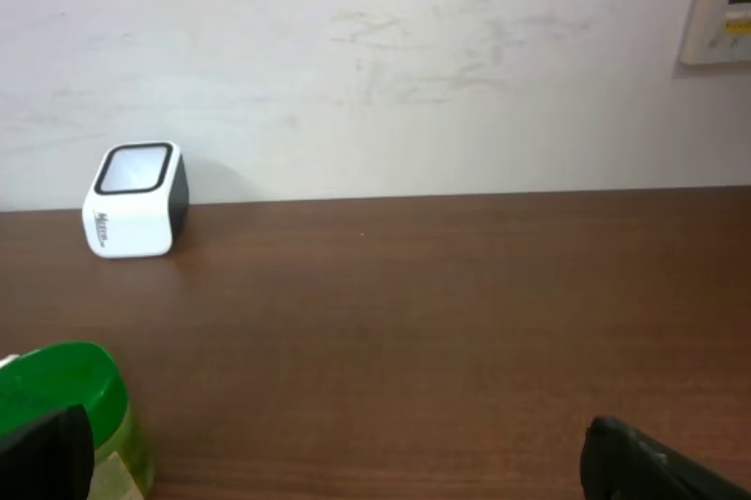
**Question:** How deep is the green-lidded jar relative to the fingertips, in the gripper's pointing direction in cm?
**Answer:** Looking down the gripper's axis, the fingertips are behind the green-lidded jar by 12.5 centimeters.

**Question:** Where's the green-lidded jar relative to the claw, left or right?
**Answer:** The side of the gripper that the green-lidded jar is on is the left.

